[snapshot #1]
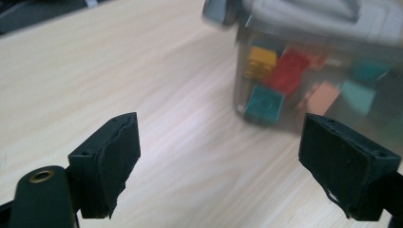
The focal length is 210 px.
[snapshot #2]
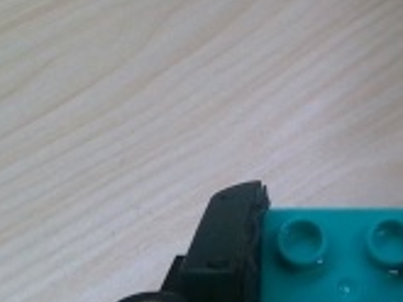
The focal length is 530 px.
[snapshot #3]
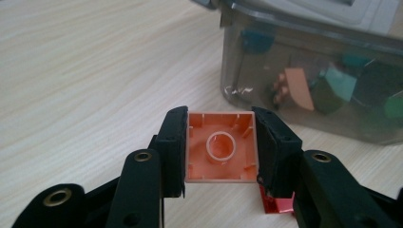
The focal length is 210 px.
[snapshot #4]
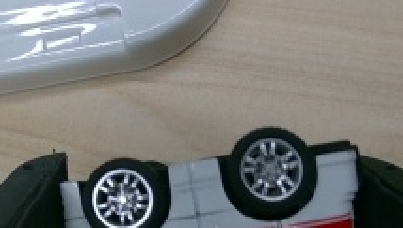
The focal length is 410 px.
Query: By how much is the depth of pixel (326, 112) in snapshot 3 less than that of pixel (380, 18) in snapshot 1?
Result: 128 mm
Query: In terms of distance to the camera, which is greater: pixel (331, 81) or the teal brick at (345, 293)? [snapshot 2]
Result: pixel (331, 81)
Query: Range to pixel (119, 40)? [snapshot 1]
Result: around 308 mm
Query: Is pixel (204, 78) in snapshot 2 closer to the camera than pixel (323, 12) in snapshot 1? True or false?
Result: true
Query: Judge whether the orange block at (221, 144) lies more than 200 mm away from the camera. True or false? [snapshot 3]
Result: false
